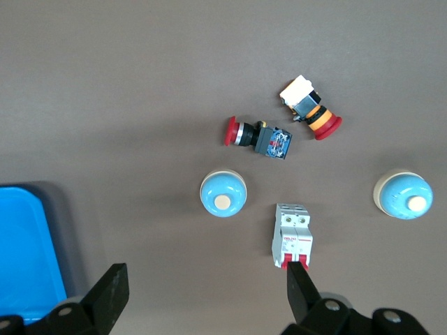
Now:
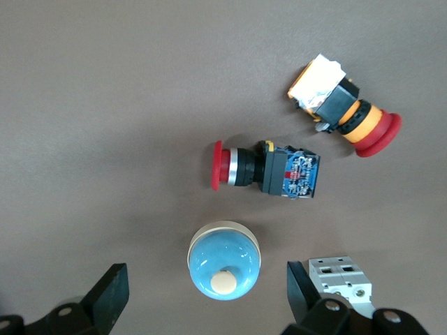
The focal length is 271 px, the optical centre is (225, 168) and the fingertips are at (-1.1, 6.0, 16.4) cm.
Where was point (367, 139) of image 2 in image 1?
[320, 129]
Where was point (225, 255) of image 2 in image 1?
[226, 187]
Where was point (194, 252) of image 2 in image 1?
[206, 183]
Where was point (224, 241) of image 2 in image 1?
[226, 179]
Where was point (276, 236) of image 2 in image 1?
[258, 184]
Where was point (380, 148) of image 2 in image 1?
[327, 135]
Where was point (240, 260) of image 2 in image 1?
[234, 192]
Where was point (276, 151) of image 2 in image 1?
[266, 127]
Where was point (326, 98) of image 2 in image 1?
[300, 101]
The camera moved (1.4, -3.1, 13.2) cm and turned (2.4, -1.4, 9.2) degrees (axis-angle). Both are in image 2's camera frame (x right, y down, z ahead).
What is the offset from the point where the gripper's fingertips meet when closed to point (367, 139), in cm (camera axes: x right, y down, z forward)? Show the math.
Match in image 1: (320, 129)
Lens distortion: small
Without the rotation = (320, 129) rotated by (-2.4, 1.4, -9.2) degrees = (320, 125)
Shift in x = 320 - 367 = -47 px
Pixels from centre = 320 - 225 = 95 px
Depth = (focal length * move right - pixels from centre * move ahead) / shift = (271 * 1.4 - 95 * 13.2) / (-47) = (379.4 - 1254) / (-47) = -874.6 / (-47) = 18.6 cm
Right of the camera = (x - centre x) * depth / focal length = (367 - 225) * 18.6 / 271 = 9.7 cm
Down from the camera = (y - centre y) * depth / focal length = (139 - 168) * 18.6 / 271 = -2.0 cm
Offset = (right, down, depth) - fingertips = (9.7, -2.0, 18.6) - (-1.1, 6.0, 16.4) = (10.8, -8.0, 2.2) cm
Between the fingers? no
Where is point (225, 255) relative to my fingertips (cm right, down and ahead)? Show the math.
Match in image 1: (226, 187)
Lens distortion: small
Without the rotation = (226, 187) rotated by (-2.4, 1.4, -9.2) degrees = (237, 197)
Shift in y = 197 - 255 = -58 px
Pixels from centre = 197 - 168 = 29 px
Depth = (focal length * move down - pixels from centre * move ahead) / shift = (271 * (-3.1) - 29 * 13.2) / (-58) = (-840.1 - 382.8) / (-58) = -1222.9 / (-58) = 21.1 cm
Right of the camera = (x - centre x) * depth / focal length = (225 - 225) * 21.1 / 271 = 0.0 cm
Down from the camera = (y - centre y) * depth / focal length = (255 - 168) * 21.1 / 271 = 6.8 cm
Offset = (right, down, depth) - fingertips = (0.0, 6.8, 21.1) - (-1.1, 6.0, 16.4) = (1.1, 0.8, 4.7) cm
Between the fingers? no
